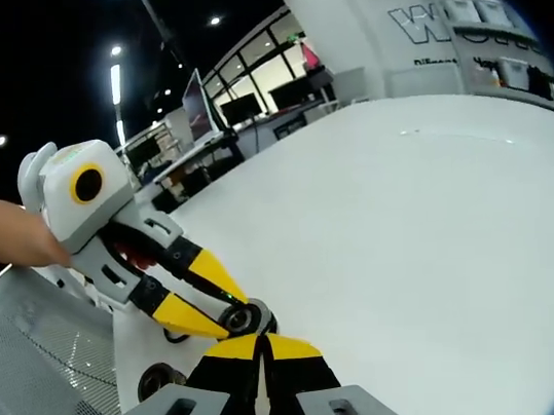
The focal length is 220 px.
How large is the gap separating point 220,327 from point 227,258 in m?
0.122

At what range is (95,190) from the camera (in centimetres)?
8.6

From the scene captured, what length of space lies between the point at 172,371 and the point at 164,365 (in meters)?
0.010

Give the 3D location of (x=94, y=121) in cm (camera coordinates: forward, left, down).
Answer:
(246.9, 299.9, -154.7)

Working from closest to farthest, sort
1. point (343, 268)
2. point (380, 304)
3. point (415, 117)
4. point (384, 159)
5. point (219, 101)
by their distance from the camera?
point (380, 304), point (343, 268), point (384, 159), point (415, 117), point (219, 101)

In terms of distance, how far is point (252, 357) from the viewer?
2.80 inches

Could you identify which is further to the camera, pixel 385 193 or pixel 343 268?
pixel 385 193

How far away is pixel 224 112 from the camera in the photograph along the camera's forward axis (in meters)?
2.203

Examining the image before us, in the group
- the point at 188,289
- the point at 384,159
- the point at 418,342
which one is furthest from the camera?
the point at 384,159

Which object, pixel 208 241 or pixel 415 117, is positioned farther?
pixel 415 117

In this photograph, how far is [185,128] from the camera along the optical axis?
3.908m

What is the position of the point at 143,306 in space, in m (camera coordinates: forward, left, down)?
(0.107, 0.084, 0.061)

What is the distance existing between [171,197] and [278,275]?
327.6 centimetres

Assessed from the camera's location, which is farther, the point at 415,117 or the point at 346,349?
the point at 415,117

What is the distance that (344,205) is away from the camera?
233mm

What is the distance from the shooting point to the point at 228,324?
12.8cm

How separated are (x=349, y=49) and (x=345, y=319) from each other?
244.2 cm

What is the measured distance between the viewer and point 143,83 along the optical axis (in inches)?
103.49

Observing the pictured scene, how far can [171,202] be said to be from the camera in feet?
9.914

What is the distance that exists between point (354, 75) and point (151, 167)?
313.8cm

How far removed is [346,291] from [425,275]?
0.058m

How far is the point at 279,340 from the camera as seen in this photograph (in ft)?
0.290

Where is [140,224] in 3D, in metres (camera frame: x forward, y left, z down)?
(0.134, 0.098, 0.010)
